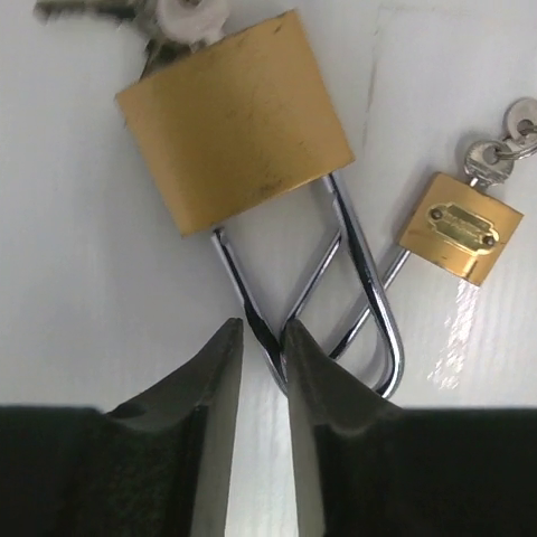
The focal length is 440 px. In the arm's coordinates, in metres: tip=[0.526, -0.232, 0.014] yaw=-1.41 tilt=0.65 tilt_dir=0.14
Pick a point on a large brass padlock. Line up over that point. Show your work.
Large brass padlock: pixel (236, 125)
Going straight down, the gripper lands at: (261, 329)
Gap right in the image ~ -0.007 m
Gap up in the image ~ 0.064 m
Image right, in the arm's axes = (cos(yaw), sin(yaw)) = (cos(-1.41), sin(-1.41)) = (0.160, -0.987)
Image up, in the arm's axes = (-sin(yaw), cos(yaw)) = (0.987, 0.160)
Move = gap right * image right + gap up * image up = -0.007 * (0.160, -0.987) + 0.064 * (0.987, 0.160) = (0.062, 0.017) m
Goal = tip + move = (0.526, -0.232) + (0.062, 0.017) = (0.588, -0.215) m
Distance to move = sqrt(0.062**2 + 0.017**2) = 0.064 m
Lined up already (within 0.02 m)? 0.064 >= 0.02, so no
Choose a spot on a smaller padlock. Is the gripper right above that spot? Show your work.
Smaller padlock: pixel (460, 228)
Going straight down, the gripper lands at: (261, 329)
Gap right in the image ~ 0.059 m
Gap up in the image ~ 0.037 m
Image right, in the arm's axes = (cos(yaw), sin(yaw)) = (cos(-1.41), sin(-1.41)) = (0.160, -0.987)
Image up, in the arm's axes = (-sin(yaw), cos(yaw)) = (0.987, 0.160)
Move = gap right * image right + gap up * image up = 0.059 * (0.160, -0.987) + 0.037 * (0.987, 0.160) = (0.046, -0.052) m
Goal = tip + move = (0.526, -0.232) + (0.046, -0.052) = (0.572, -0.284) m
Distance to move = sqrt(0.046**2 + (-0.052)**2) = 0.069 m
Lined up (within 0.02 m)? 0.069 >= 0.02, so no
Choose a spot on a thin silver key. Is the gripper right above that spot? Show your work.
Thin silver key: pixel (527, 112)
Going straight down, the gripper lands at: (261, 329)
Gap right in the image ~ 0.080 m
Gap up in the image ~ 0.071 m
Image right, in the arm's axes = (cos(yaw), sin(yaw)) = (cos(-1.41), sin(-1.41)) = (0.160, -0.987)
Image up, in the arm's axes = (-sin(yaw), cos(yaw)) = (0.987, 0.160)
Move = gap right * image right + gap up * image up = 0.080 * (0.160, -0.987) + 0.071 * (0.987, 0.160) = (0.083, -0.068) m
Goal = tip + move = (0.526, -0.232) + (0.083, -0.068) = (0.609, -0.300) m
Distance to move = sqrt(0.083**2 + (-0.068)**2) = 0.107 m
Lined up (within 0.02 m)? 0.107 >= 0.02, so no
